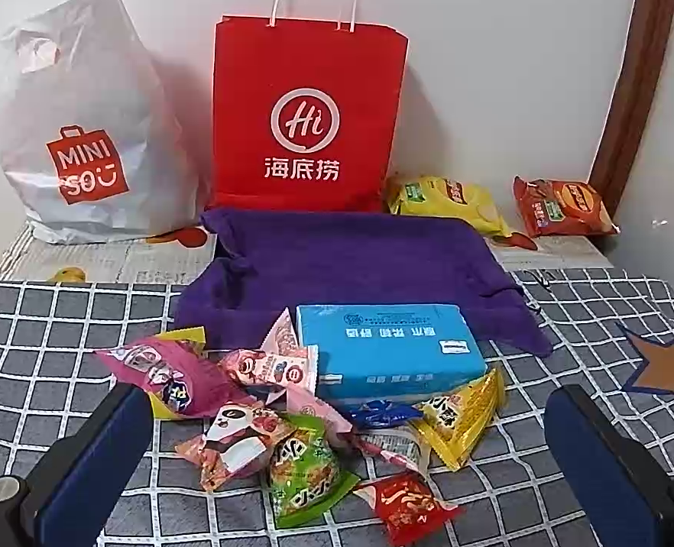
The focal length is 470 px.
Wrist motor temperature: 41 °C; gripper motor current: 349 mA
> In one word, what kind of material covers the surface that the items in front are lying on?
Fabric
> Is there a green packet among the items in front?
Yes, there is one.
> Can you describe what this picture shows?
Colourful snack packets and a blue package lie on a checked cloth by a purple cloth, with shopping bags and more packets against the wall behind.
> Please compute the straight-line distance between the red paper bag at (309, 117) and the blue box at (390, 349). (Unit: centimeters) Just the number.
31.5
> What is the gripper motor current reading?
349 mA
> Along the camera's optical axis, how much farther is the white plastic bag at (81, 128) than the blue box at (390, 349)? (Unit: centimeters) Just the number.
7.6
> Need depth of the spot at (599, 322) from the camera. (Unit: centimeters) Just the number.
52.9
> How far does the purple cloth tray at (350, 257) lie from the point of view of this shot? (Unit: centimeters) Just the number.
58.6
